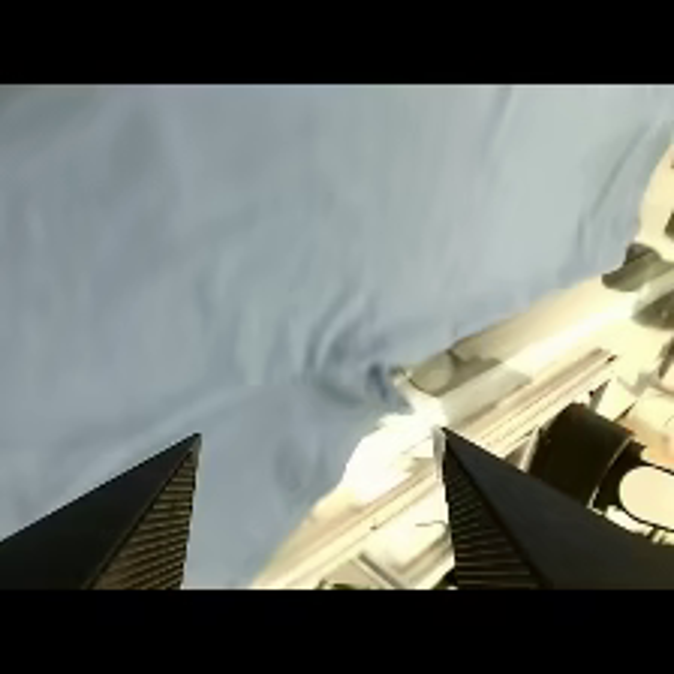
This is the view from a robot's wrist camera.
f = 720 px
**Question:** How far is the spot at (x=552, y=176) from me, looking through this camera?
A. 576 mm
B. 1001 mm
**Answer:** A

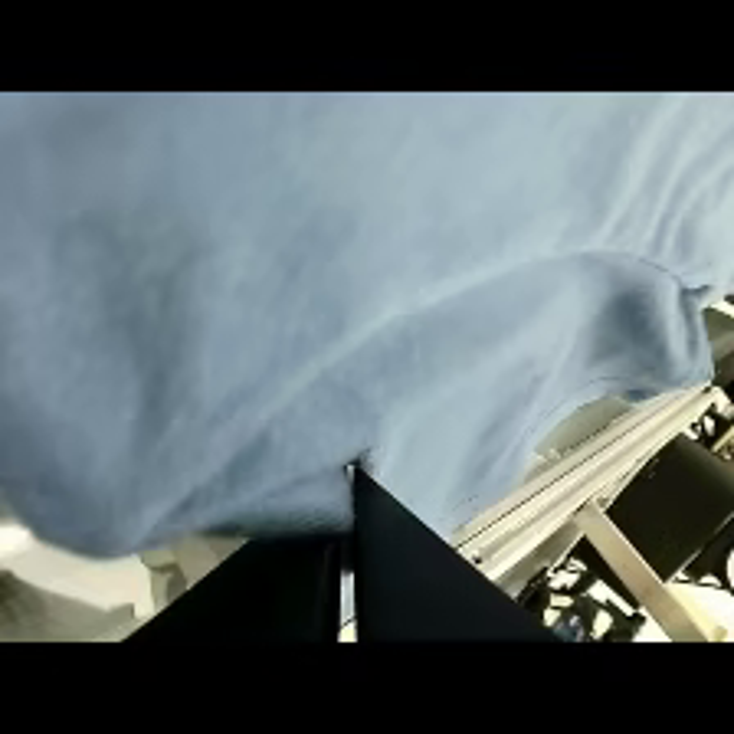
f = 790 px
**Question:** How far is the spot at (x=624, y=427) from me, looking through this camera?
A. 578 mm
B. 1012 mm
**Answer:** A

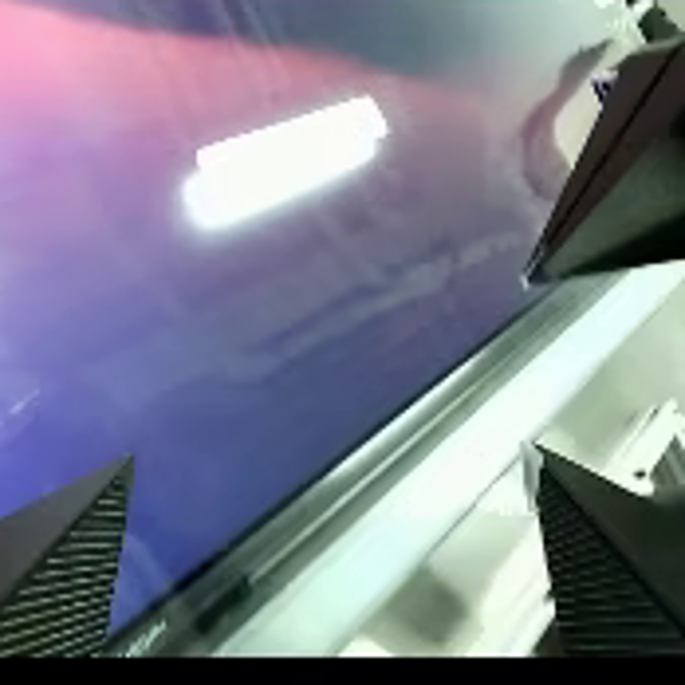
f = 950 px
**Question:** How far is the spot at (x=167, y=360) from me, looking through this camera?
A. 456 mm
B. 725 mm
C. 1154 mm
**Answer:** A

